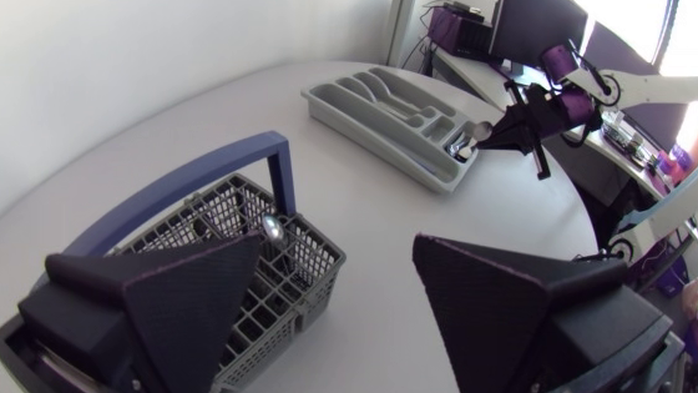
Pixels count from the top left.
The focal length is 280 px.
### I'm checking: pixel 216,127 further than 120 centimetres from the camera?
Nope.

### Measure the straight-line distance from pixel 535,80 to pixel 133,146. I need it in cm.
Approx. 170.9 centimetres.

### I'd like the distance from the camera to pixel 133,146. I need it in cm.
Approx. 43.9 centimetres.

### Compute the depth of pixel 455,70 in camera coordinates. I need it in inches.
Approx. 41.6 inches.

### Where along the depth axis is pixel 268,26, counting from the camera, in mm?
Approx. 668 millimetres.

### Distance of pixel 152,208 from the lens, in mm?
Approx. 122 millimetres.

